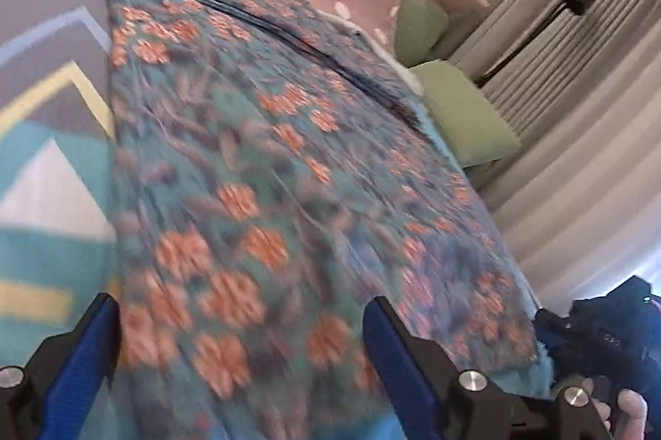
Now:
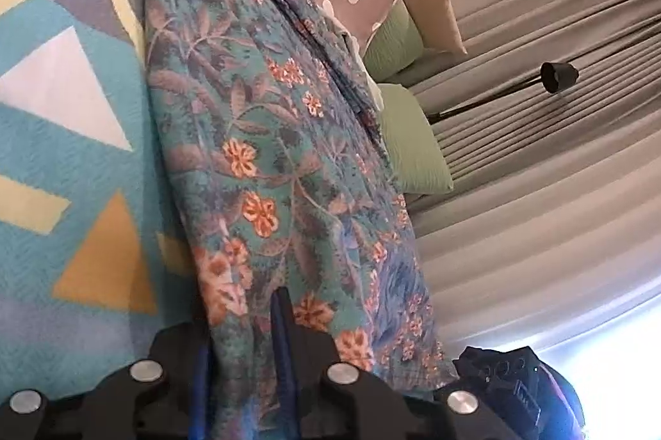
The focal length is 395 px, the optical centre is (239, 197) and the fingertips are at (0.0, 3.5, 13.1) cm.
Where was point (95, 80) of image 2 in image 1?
[78, 180]
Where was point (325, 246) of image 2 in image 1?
[331, 264]
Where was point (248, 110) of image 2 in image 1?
[239, 153]
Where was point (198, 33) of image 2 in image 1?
[177, 97]
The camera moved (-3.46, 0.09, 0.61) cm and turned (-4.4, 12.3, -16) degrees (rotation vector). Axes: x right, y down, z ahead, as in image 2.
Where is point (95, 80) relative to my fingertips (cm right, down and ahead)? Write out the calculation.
Match in image 1: (78, 180)
Lens distortion: significant, but it mostly cancels in the depth
Corrected for the turn = (78, 180) rotated by (4.4, -12.3, 16) degrees = (-16, 83)
Parallax in x = -16 - 95 = -111 px
Pixels from centre = -16 - 239 = -255 px
Depth = (focal length × move right - pixels from centre × move ahead) / parallax = (395 × (-3.46) - (-255) × 0.61) / (-111) = (-1366.7 - (-155.55)) / (-111) = -1211.15 / (-111) = 10.9 cm
Right of the camera ≈ -4.3 cm
Down from the camera ≈ -3.5 cm
Offset = (right, down, depth) - fingertips = (-4.3, -3.5, 10.9) - (0.0, 3.5, 13.1) = (-4.3, -7.0, -2.2) cm
Between the fingers? no
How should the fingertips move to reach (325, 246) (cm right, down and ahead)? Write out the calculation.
Match in image 1: (331, 264)
Lens distortion: small
Corrected for the turn = (331, 264) rotated by (4.4, -12.3, 16) degrees = (228, 243)
Parallax in x = 228 - 325 = -97 px
Pixels from centre = 228 - 239 = -11 px
Depth = (focal length × move right - pixels from centre × move ahead) / parallax = (395 × (-3.46) - (-11) × 0.61) / (-97) = (-1366.7 - (-6.71)) / (-97) = -1359.99 / (-97) = 14.0 cm
Right of the camera = (x - centre x) × depth / focal length = (325 - 239) × 14.0 / 395 = 3.0 cm
Down from the camera = (y - centre y) × depth / focal length = (246 - 197) × 14.0 / 395 = 1.7 cm
Offset = (right, down, depth) - fingertips = (3.0, 1.7, 14.0) - (0.0, 3.5, 13.1) = (3.0, -1.8, 0.9) cm
Between the fingers? maybe
